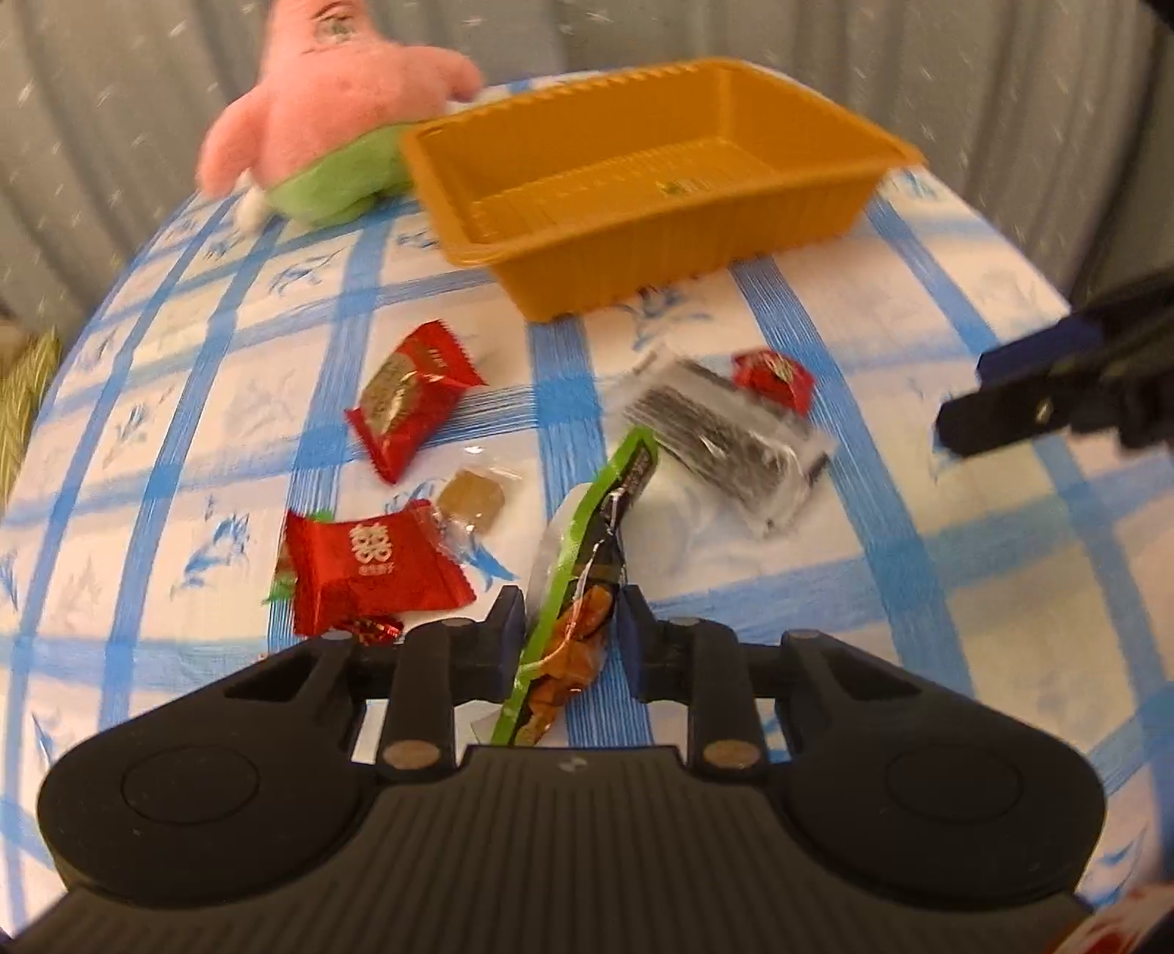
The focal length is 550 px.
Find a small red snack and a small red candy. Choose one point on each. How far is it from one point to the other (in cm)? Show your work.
Small red snack: pixel (425, 376), depth ≈ 21.5 cm
Small red candy: pixel (764, 372), depth ≈ 22.0 cm
Difference in the image plane ≈ 14.1 cm
Depth difference = 22.0 - 21.5 = 0.5 cm
Total distance = √(difference in the image plane² + depth difference²) = √(14.1² + 0.5²) = 14.1 cm
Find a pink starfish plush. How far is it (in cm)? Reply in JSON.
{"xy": [315, 130], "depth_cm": 29.5}
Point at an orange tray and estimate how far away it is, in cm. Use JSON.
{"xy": [596, 190], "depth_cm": 34.9}
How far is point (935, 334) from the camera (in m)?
0.242
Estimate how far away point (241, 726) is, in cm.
5.8
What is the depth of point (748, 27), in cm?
54.0
